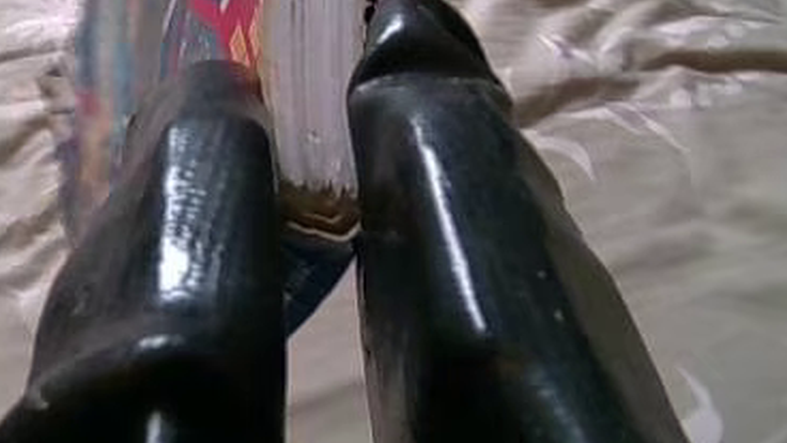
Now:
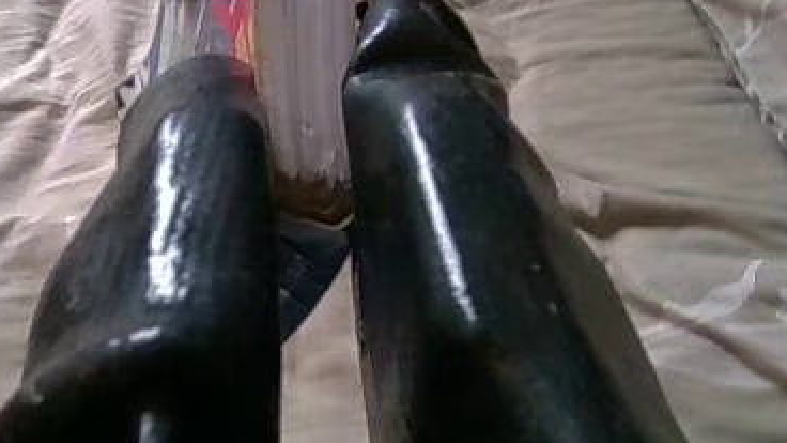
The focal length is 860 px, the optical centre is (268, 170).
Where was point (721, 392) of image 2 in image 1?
out of view
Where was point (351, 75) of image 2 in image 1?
moved
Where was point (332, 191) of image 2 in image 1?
moved
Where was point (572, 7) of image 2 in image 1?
out of view
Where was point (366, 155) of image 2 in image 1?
on the gripper
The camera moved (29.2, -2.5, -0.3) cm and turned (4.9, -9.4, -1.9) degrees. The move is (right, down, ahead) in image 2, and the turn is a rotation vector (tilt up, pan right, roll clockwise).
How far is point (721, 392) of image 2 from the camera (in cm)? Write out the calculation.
Same point in image 1: out of view, so can't triangulate
Estimated depth ≈ 37.2 cm
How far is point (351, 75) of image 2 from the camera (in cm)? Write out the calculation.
Same point in image 1: it moved, so can't triangulate
Estimated depth ≈ 7.8 cm
